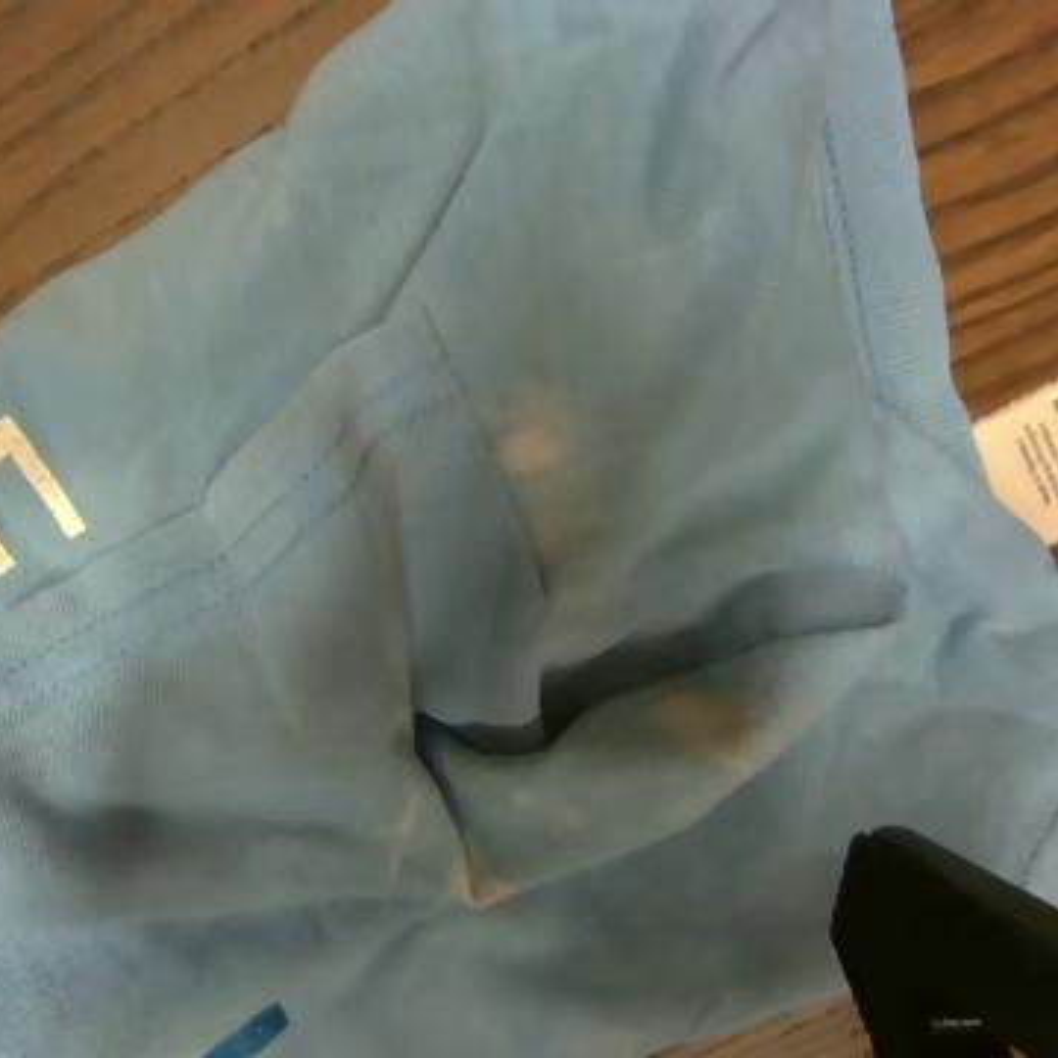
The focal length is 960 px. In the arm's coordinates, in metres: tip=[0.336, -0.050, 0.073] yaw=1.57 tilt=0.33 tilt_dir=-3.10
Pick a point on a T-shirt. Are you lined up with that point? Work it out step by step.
T-shirt: at (398, 601)
Where the gripper would land: (400, 701)
Offset right in the picture: about 0.000 m
Offset up in the picture: about 0.016 m
Picture right, in the arm's axes = (cos(yaw), sin(yaw)) = (cos(1.57), sin(1.57)) = (0.001, 1.000)
Picture up, in the arm's axes = (-sin(yaw), cos(yaw)) = (-1.000, 0.001)
Move = offset right * picture right + offset up * picture up = 0.000 * (0.001, 1.000) + 0.016 * (-1.000, 0.001) = (-0.016, 0.000) m
Goal = tip + move = (0.336, -0.050) + (-0.016, 0.000) = (0.320, -0.050) m
Distance to move = sqrt((-0.016)^2 + 0.000^2) = 0.016 m
Lined up (within 0.02 m)? 0.016 < 0.02, so yes
